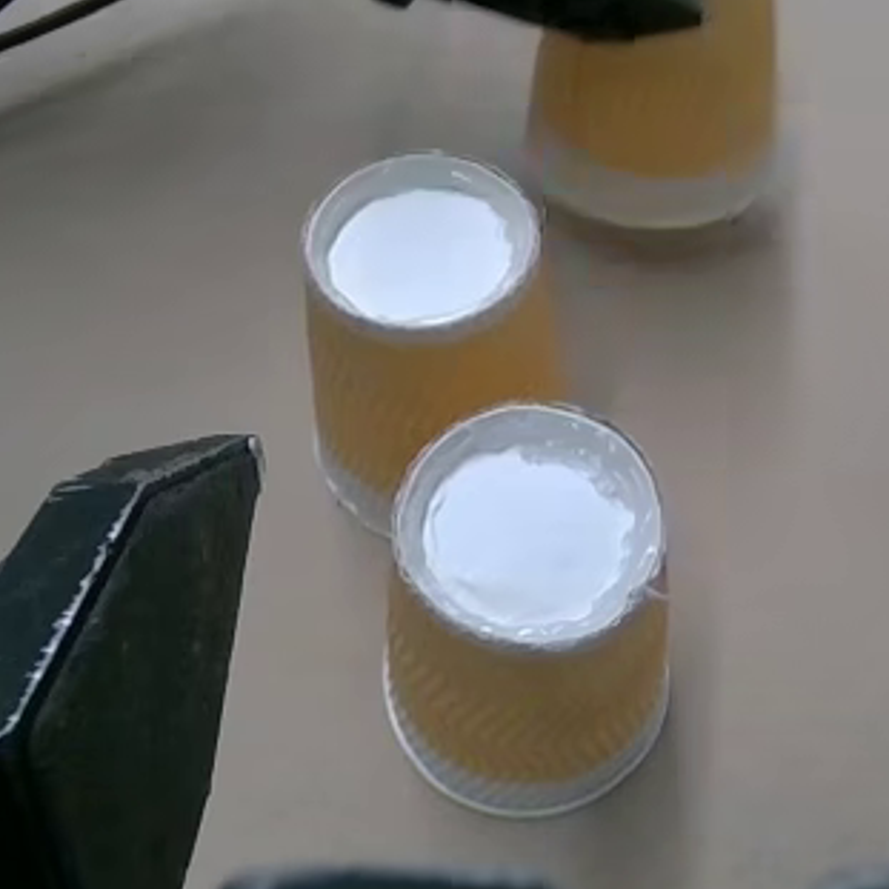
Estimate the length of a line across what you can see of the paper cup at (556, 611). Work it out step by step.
Real size ≈ 5.5 cm
Edge pixels: (390, 611), (667, 611)
Size in pixels = 667 − 390 = 277 px
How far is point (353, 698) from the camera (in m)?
0.275
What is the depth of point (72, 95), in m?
0.392
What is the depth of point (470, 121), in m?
0.387
